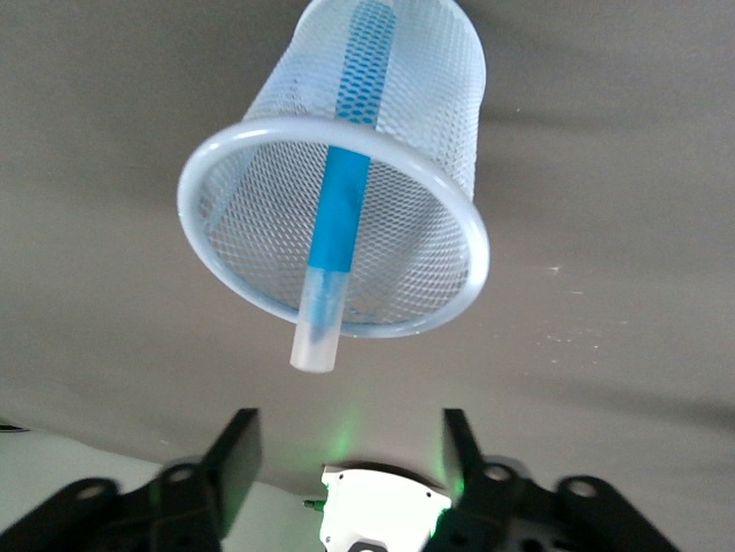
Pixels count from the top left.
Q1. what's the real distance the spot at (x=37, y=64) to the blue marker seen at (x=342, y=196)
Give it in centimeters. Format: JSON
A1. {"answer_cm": 19}

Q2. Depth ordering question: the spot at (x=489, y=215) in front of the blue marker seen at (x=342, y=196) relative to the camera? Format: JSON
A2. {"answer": false}

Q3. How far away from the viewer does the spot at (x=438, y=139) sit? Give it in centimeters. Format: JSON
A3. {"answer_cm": 11}

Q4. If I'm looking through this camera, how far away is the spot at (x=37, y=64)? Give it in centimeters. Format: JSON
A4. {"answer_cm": 22}

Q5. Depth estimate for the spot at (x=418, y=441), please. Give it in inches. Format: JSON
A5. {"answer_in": 20}

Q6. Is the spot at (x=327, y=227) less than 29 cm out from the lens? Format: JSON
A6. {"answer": true}

